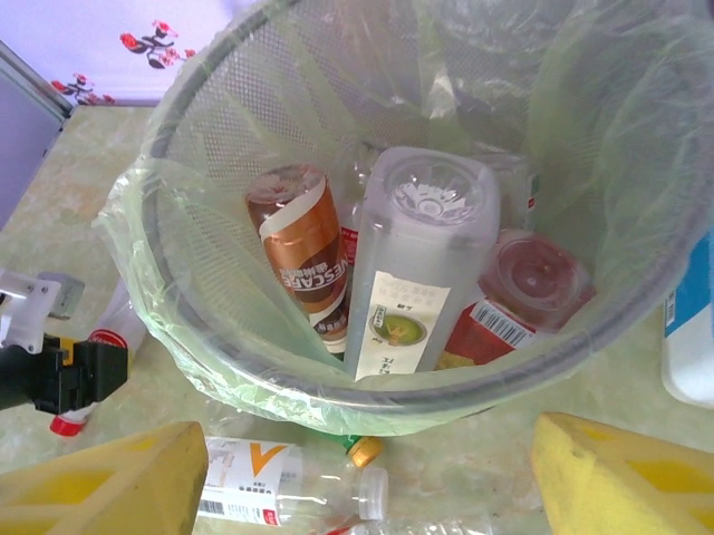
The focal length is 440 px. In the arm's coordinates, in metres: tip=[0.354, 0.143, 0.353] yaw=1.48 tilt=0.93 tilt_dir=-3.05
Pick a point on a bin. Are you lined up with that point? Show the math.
Bin: at (335, 379)
Going straight down, the gripper lands at: (459, 474)
Error right in the picture ≈ -0.028 m
Error up in the picture ≈ 0.028 m
Picture right, in the arm's axes = (cos(yaw), sin(yaw)) = (cos(1.48), sin(1.48)) = (0.091, 0.996)
Picture up, in the arm's axes = (-sin(yaw), cos(yaw)) = (-0.996, 0.091)
Move = error right × picture right + error up × picture up = -0.028 × (0.091, 0.996) + 0.028 × (-0.996, 0.091) = (-0.030, -0.025) m
New position = tip + move = (0.354, 0.143) + (-0.030, -0.025) = (0.324, 0.118) m
Length of the move = √((-0.030)² + (-0.025)²) = 0.039 m
Lined up (within 0.02 m)? 0.039 ≥ 0.02, so no
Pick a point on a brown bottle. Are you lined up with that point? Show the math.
Brown bottle: at (307, 262)
Going straight down, the gripper lands at: (459, 474)
Error right in the picture ≈ -0.076 m
Error up in the picture ≈ 0.130 m
Picture right, in the arm's axes = (cos(yaw), sin(yaw)) = (cos(1.48), sin(1.48)) = (0.091, 0.996)
Picture up, in the arm's axes = (-sin(yaw), cos(yaw)) = (-0.996, 0.091)
Move = error right × picture right + error up × picture up = -0.076 × (0.091, 0.996) + 0.130 × (-0.996, 0.091) = (-0.136, -0.064) m
New position = tip + move = (0.354, 0.143) + (-0.136, -0.064) = (0.218, 0.079) m
Length of the move = √((-0.136)² + (-0.064)²) = 0.150 m
Lined up (within 0.02 m)? 0.150 ≥ 0.02, so no
